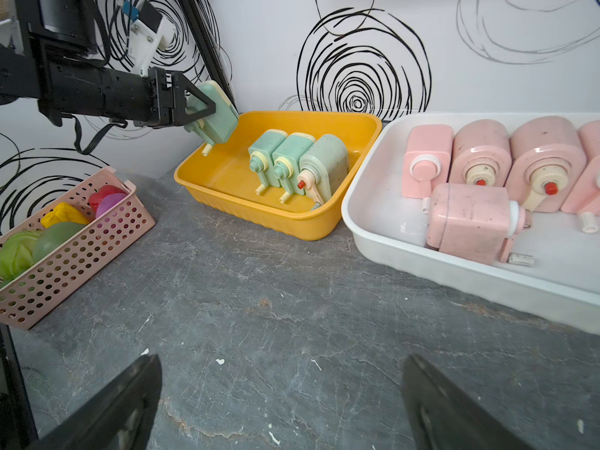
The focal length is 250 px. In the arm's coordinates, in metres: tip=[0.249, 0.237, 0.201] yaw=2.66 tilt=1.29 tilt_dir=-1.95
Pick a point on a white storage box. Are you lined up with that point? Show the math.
White storage box: pixel (574, 267)
Spot straight below the gripper: (347, 447)
Error right in the image: about 0.252 m
Error up in the image: about 0.126 m
Image right, in the arm's axes = (cos(yaw), sin(yaw)) = (cos(2.66), sin(2.66)) = (-0.886, 0.463)
Image up, in the arm's axes = (-sin(yaw), cos(yaw)) = (-0.463, -0.886)
Move = error right * image right + error up * image up = 0.252 * (-0.886, 0.463) + 0.126 * (-0.463, -0.886) = (-0.282, 0.005) m
Goal = tip + move = (0.249, 0.237) + (-0.282, 0.005) = (-0.033, 0.242) m
Distance to move = sqrt((-0.282)^2 + 0.005^2) = 0.282 m
Lined up (within 0.02 m)? 0.282 >= 0.02, so no
